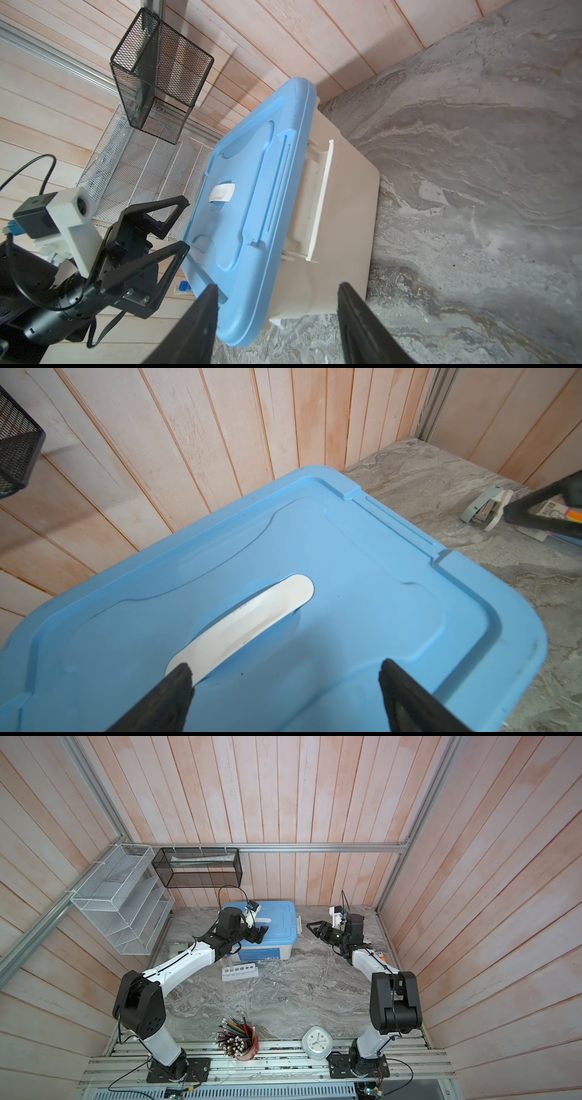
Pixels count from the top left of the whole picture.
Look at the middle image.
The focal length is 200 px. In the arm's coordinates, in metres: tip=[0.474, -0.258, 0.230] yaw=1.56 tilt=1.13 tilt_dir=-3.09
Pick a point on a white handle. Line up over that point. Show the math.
White handle: at (249, 620)
Spot straight below the gripper: (291, 686)
Gap right in the image ~ -0.028 m
Gap up in the image ~ 0.038 m
Image right, in the arm's axes = (cos(yaw), sin(yaw)) = (cos(1.56), sin(1.56)) = (0.011, 1.000)
Image up, in the arm's axes = (-sin(yaw), cos(yaw)) = (-1.000, 0.011)
Move = gap right * image right + gap up * image up = -0.028 * (0.011, 1.000) + 0.038 * (-1.000, 0.011) = (-0.038, -0.028) m
Target = tip + move = (0.474, -0.258) + (-0.038, -0.028) = (0.436, -0.286) m
Length of the move = sqrt((-0.038)**2 + (-0.028)**2) = 0.047 m
Lined up before the move (within 0.02 m)? 0.047 >= 0.02, so no
